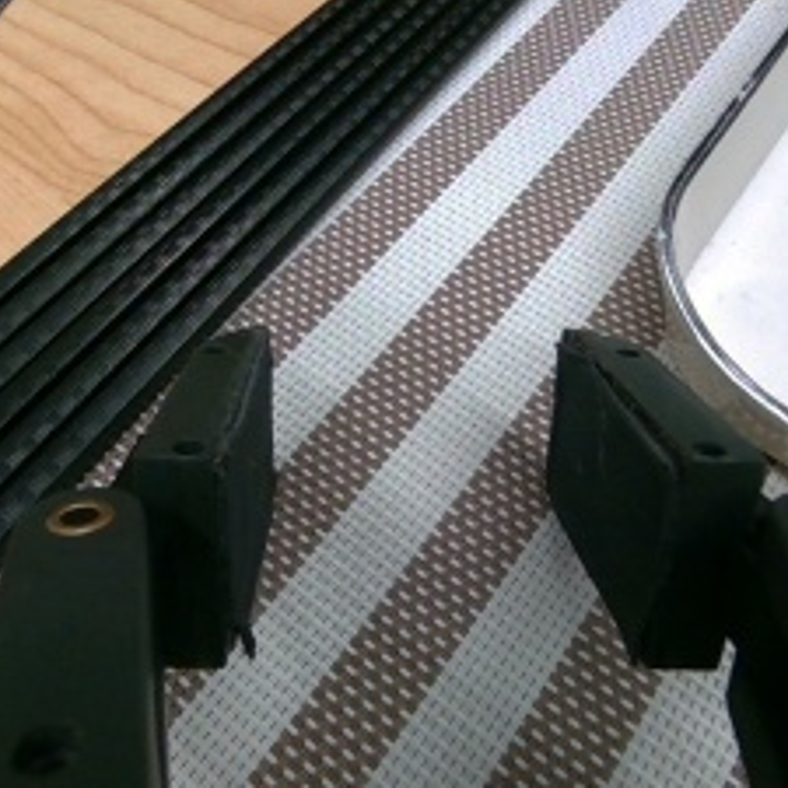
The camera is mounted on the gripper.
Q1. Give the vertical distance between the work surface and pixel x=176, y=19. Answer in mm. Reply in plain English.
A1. Pixel x=176, y=19 is 0 millimeters above the work surface.

